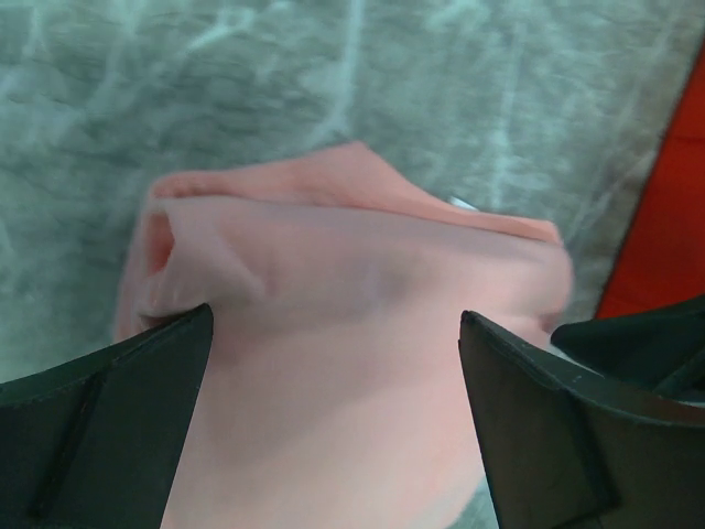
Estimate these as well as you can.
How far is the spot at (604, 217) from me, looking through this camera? about 35 cm
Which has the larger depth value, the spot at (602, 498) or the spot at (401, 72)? the spot at (401, 72)
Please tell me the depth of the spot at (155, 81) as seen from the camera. about 14 cm
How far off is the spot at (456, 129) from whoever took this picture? about 22 cm
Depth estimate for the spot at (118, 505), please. about 9 cm
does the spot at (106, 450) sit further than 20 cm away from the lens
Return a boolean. false
